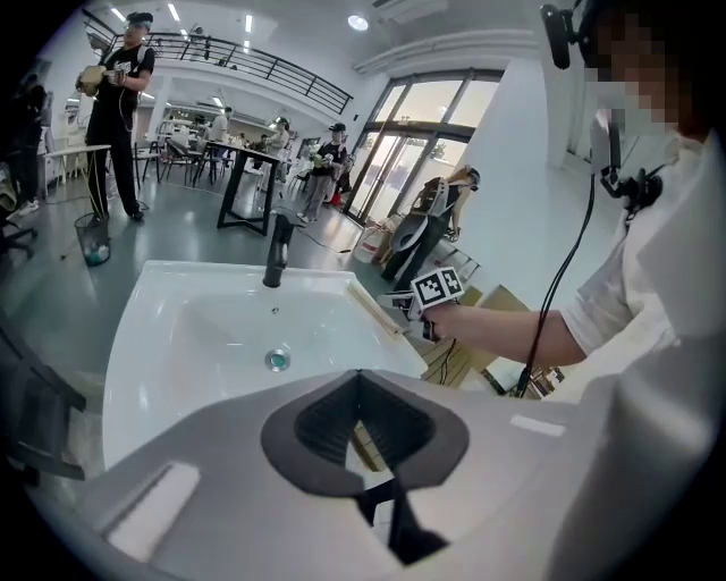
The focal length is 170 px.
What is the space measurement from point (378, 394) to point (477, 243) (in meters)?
2.397

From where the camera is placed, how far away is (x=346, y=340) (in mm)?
383

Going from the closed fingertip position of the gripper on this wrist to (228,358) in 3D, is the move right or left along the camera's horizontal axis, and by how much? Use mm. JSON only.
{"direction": "left", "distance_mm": 224}

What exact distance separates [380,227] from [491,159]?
1.820 metres

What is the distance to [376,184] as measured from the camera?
143.50 inches

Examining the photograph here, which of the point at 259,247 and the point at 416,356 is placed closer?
the point at 416,356

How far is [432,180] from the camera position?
53.29 inches

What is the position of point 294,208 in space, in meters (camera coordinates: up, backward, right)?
(1.396, -2.709, -1.147)

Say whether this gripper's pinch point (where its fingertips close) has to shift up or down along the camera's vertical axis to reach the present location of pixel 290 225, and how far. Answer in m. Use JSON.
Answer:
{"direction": "up", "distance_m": 0.185}

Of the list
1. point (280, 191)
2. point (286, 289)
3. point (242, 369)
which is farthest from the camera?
point (280, 191)

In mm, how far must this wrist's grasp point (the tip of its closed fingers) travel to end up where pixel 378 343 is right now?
317

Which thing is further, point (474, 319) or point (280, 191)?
point (280, 191)

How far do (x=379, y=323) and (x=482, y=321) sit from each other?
0.867 feet

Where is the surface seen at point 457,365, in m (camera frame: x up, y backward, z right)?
(-0.844, -1.620, 1.055)

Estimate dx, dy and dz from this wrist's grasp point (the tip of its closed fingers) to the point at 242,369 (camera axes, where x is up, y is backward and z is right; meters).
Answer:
(-0.077, -0.118, -0.198)

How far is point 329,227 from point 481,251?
227.8 centimetres

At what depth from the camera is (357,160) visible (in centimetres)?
394.3

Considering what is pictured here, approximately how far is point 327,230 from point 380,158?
261.5 centimetres

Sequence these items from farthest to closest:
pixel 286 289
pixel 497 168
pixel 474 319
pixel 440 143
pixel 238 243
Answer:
pixel 440 143, pixel 497 168, pixel 238 243, pixel 286 289, pixel 474 319

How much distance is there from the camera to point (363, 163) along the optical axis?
3.823 m

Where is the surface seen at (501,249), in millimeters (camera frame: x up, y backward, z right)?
(471, -1680, 1692)

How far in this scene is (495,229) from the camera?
5.620ft

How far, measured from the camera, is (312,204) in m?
2.416

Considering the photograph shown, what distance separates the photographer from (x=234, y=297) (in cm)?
31.8

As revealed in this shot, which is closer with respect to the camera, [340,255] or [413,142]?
[340,255]

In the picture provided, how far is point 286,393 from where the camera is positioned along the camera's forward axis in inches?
2.87

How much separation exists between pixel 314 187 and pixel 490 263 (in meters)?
2.601
